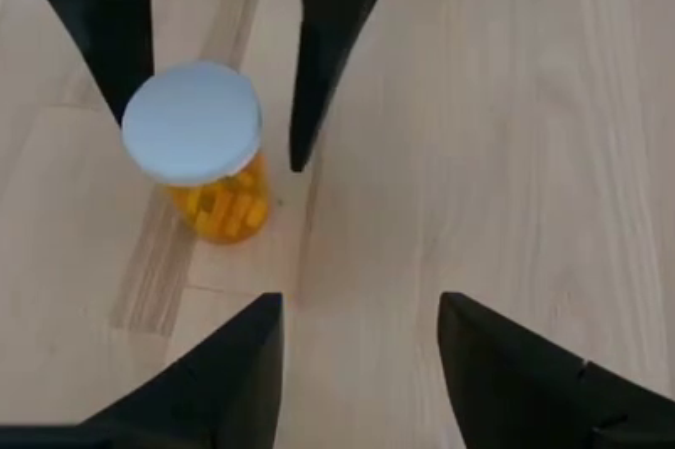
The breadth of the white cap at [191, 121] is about 4.4 centimetres.
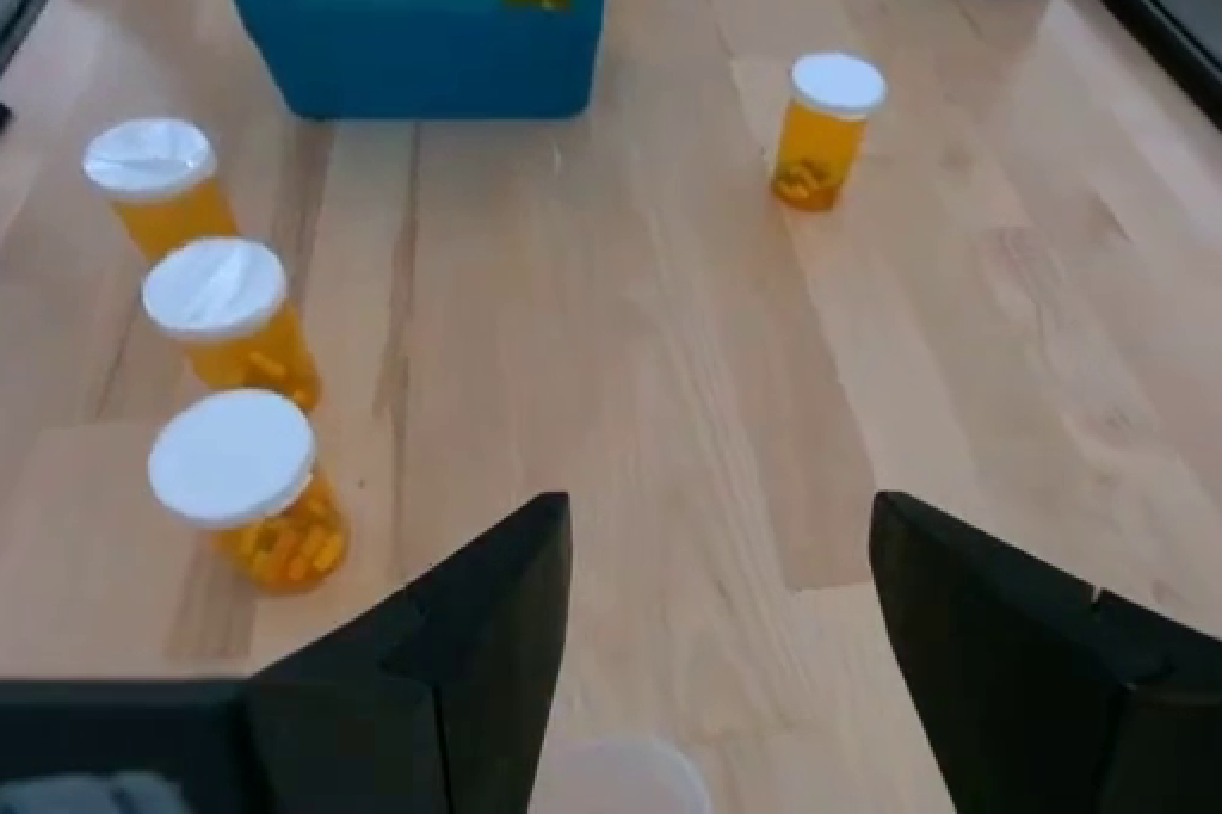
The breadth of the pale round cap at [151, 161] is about 4.7 centimetres.
